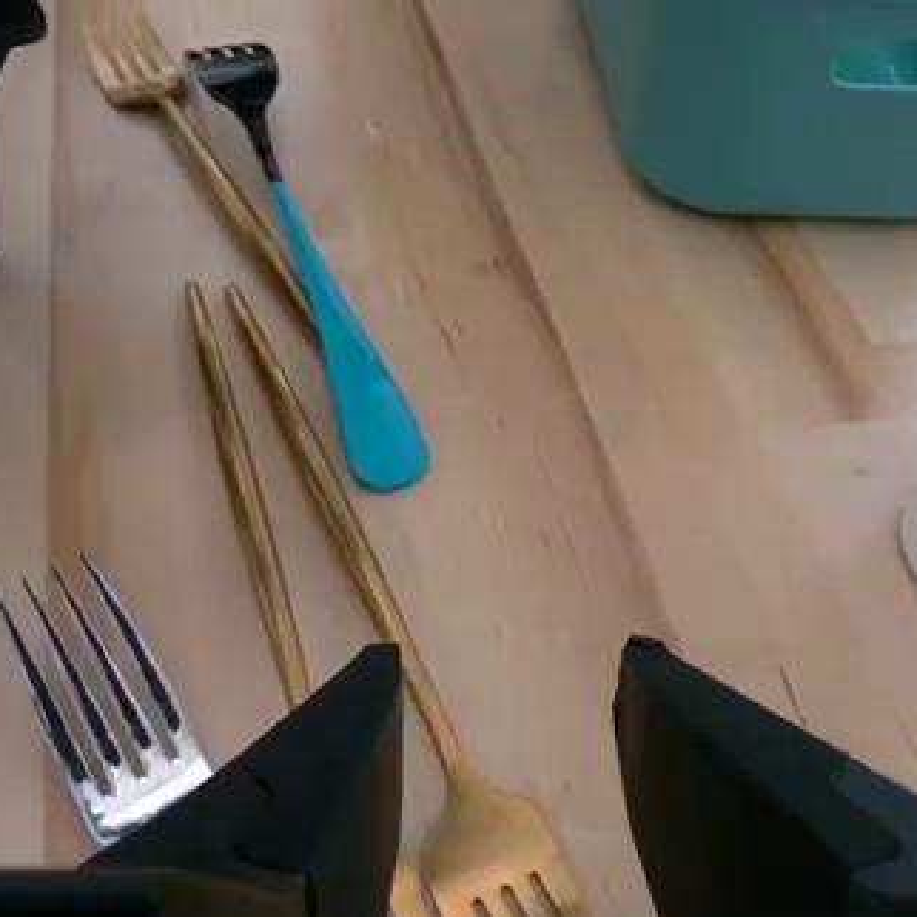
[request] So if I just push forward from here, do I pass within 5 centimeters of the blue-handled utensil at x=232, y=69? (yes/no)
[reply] No.
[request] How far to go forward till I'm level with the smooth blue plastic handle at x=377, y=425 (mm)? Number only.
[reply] 133
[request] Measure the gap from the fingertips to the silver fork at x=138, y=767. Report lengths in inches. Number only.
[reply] 4.2
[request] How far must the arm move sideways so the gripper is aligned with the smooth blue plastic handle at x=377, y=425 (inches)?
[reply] 1.0 left
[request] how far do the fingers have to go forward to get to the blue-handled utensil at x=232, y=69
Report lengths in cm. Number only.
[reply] 23.1
